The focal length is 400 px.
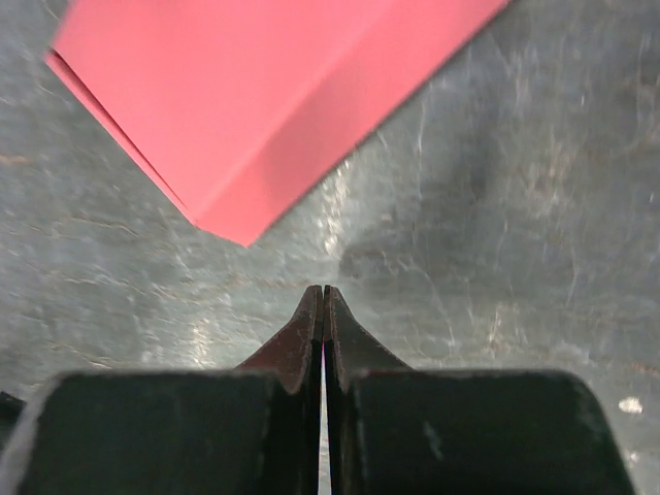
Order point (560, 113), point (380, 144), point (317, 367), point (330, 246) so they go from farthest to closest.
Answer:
point (330, 246)
point (380, 144)
point (560, 113)
point (317, 367)

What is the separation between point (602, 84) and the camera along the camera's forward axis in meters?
0.116

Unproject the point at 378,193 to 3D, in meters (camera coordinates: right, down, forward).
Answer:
(0.019, -0.020, 0.148)

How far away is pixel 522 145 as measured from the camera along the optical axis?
0.128 metres

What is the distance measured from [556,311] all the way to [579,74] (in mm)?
78

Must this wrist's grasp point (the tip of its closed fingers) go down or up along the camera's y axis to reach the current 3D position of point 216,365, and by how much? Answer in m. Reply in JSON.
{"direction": "down", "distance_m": 0.042}

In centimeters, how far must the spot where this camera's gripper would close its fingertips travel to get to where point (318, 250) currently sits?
2.3

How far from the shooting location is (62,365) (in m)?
0.254

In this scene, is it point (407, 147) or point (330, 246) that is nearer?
point (407, 147)

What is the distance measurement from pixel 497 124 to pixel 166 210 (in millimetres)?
141

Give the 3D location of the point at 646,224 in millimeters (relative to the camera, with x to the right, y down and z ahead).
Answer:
(99, -7, 124)

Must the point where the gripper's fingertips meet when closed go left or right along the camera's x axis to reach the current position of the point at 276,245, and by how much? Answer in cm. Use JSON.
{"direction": "left", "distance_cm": 1.9}

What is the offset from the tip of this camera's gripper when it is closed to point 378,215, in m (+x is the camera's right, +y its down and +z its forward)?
(0.021, -0.031, 0.002)

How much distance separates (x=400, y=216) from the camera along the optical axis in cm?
14.9

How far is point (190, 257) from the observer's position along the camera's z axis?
0.617ft

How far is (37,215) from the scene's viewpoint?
8.36 inches

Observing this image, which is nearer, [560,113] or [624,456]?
[560,113]

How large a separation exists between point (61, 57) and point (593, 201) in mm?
188

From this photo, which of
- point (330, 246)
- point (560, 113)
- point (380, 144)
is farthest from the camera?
point (330, 246)

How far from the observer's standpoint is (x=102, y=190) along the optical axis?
19.1 centimetres

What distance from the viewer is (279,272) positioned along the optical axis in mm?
175

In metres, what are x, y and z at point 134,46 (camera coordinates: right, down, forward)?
(-0.063, -0.065, 0.129)

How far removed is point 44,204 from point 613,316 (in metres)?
0.260

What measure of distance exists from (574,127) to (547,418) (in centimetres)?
11.8

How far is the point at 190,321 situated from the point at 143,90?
11.4 cm

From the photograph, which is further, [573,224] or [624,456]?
[624,456]

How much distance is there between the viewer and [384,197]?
0.148 m
